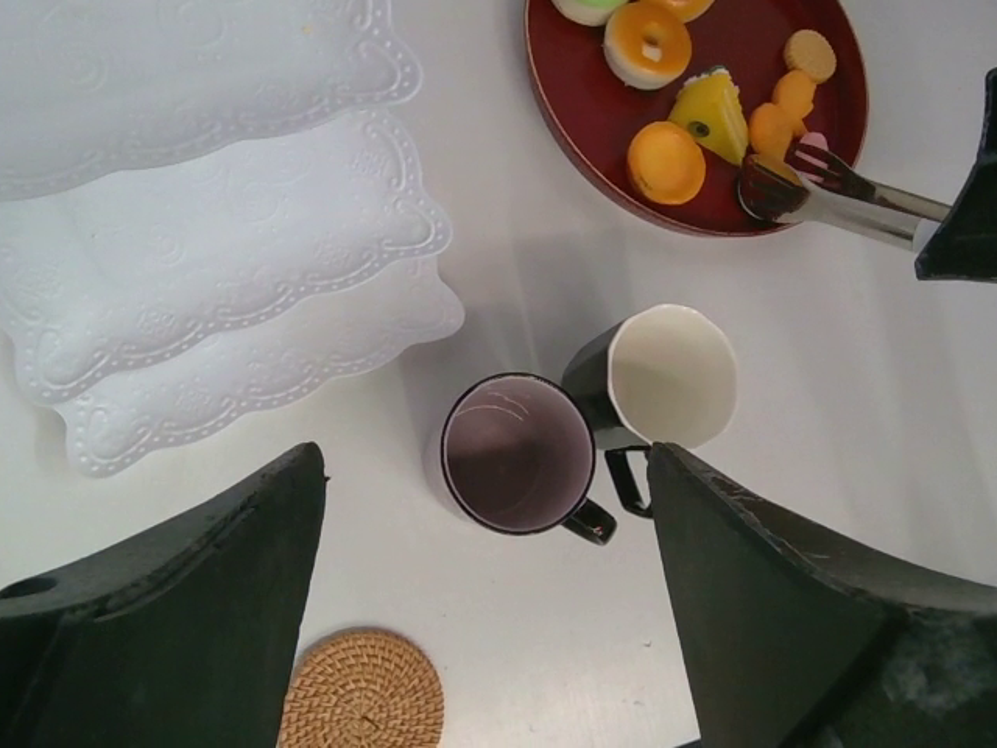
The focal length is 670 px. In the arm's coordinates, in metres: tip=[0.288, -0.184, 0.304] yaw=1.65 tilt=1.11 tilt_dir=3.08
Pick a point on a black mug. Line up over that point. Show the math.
Black mug: pixel (653, 374)
Going straight down, the gripper lands at: (372, 496)
Gap right in the image ≈ 0.156 m
Gap up in the image ≈ 0.069 m
Image right, in the arm's axes = (cos(yaw), sin(yaw)) = (cos(1.65), sin(1.65)) = (-0.079, 0.997)
Image up, in the arm's axes = (-sin(yaw), cos(yaw)) = (-0.997, -0.079)
Move = gap right × image right + gap up × image up = 0.156 × (-0.079, 0.997) + 0.069 × (-0.997, -0.079) = (-0.081, 0.150) m
Target = tip + move = (0.288, -0.184) + (-0.081, 0.150) = (0.207, -0.034) m
Distance to move = √((-0.081)² + 0.150²) = 0.170 m
Lined up already (within 0.02 m)? 0.170 ≥ 0.02, so no
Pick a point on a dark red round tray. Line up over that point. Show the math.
Dark red round tray: pixel (598, 109)
Going straight down, the gripper lands at: (372, 496)
Gap right in the image ≈ 0.162 m
Gap up in the image ≈ 0.292 m
Image right, in the arm's axes = (cos(yaw), sin(yaw)) = (cos(1.65), sin(1.65)) = (-0.079, 0.997)
Image up, in the arm's axes = (-sin(yaw), cos(yaw)) = (-0.997, -0.079)
Move = gap right × image right + gap up × image up = 0.162 × (-0.079, 0.997) + 0.292 × (-0.997, -0.079) = (-0.304, 0.138) m
Target = tip + move = (0.288, -0.184) + (-0.304, 0.138) = (-0.016, -0.046) m
Distance to move = √((-0.304)² + 0.138²) = 0.334 m
Lined up already (within 0.02 m)? 0.334 ≥ 0.02, so no
